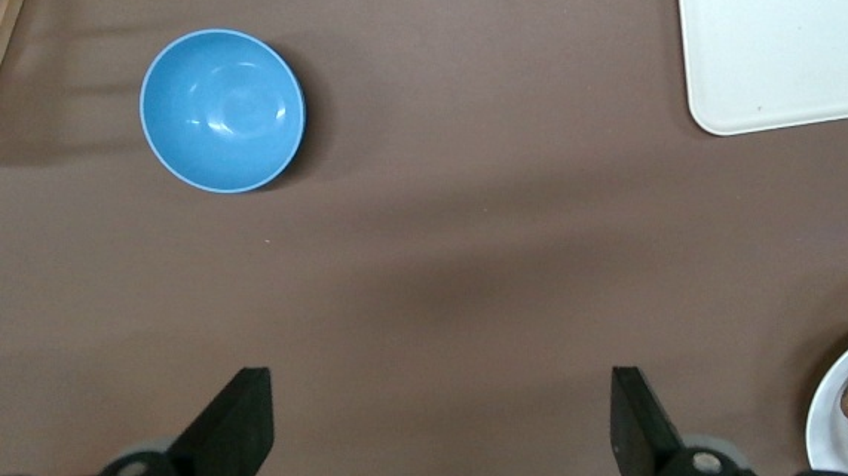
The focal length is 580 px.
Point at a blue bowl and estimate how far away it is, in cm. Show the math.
Location: (223, 100)
Edges: (148, 74), (296, 148)
Span in the image = √((296 − 148)² + (148 − 74)²) = 165 px
Physical span ≈ 13.2 cm
Distance = focal length × physical span ÷ span in the image = 580 × 13.2 ÷ 165 = 46.4 cm
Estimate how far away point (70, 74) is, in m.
0.514
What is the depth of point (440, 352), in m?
0.553
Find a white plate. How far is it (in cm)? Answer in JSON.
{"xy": [833, 448], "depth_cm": 55.5}
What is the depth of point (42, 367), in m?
0.555
